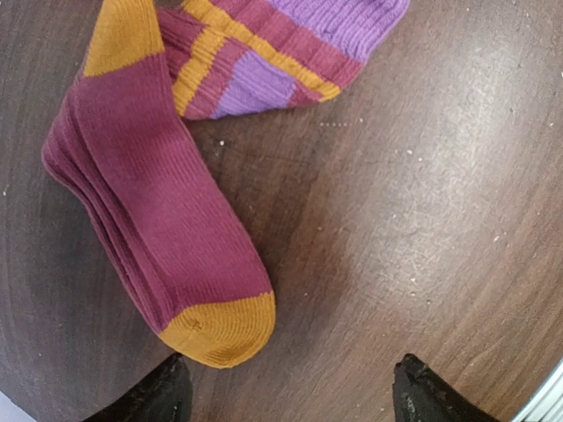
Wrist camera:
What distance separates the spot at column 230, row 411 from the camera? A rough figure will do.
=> About 16 cm from the camera.
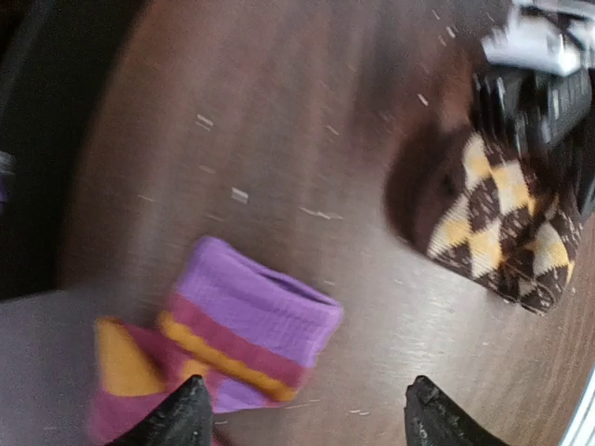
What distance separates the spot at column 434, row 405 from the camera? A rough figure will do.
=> About 7 cm from the camera.
